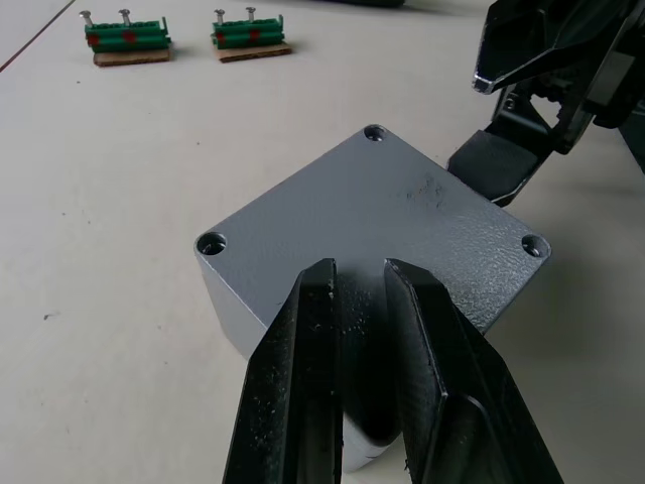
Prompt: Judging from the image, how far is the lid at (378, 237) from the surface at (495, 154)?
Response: 0.071 metres.

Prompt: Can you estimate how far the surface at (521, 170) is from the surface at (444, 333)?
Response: 0.105 metres.

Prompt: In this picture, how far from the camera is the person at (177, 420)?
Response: Person not found.

